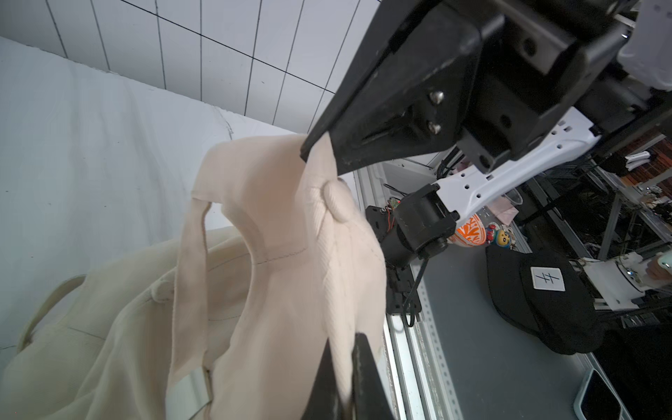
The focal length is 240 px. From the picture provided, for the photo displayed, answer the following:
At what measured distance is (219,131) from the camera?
0.411 meters

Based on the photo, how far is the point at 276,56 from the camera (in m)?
0.438

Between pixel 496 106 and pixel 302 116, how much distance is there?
0.482m

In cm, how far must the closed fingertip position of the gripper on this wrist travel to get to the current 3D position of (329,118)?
9.2

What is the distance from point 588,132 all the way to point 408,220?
0.236 metres

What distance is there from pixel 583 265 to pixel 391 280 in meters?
0.689

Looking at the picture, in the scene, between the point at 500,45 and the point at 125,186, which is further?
the point at 125,186

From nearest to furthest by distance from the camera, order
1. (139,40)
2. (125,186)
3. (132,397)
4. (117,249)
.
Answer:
(132,397) → (117,249) → (125,186) → (139,40)

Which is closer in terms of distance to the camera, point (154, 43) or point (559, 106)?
point (559, 106)

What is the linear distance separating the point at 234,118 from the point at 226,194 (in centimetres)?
35.5

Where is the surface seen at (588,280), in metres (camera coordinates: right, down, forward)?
(0.683, 0.186, 0.661)

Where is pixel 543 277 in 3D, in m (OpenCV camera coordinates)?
(0.390, 0.124, 0.463)

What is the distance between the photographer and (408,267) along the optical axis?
0.420 metres

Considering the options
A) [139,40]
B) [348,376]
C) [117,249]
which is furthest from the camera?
[139,40]

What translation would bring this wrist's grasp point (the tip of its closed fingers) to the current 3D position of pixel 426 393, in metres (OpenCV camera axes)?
(0.111, 0.186, 0.229)

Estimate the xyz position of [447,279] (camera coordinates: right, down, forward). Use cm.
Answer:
(20.1, 12.7, 46.4)

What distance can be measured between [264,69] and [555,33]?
18.80 inches

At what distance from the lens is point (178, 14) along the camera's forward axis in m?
0.374

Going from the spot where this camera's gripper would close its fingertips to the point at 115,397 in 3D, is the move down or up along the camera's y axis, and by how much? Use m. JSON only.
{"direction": "down", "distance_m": 0.085}

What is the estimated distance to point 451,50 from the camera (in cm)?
8.5

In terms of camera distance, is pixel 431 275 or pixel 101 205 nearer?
pixel 101 205

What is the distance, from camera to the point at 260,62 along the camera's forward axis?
17.41 inches

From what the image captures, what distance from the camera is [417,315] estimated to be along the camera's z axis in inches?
15.32

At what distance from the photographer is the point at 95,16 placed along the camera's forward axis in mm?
360

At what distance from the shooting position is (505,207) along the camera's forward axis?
2.056 feet

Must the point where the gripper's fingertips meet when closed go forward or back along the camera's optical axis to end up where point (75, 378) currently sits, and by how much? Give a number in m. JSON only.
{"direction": "forward", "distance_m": 0.095}

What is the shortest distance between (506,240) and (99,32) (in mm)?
857
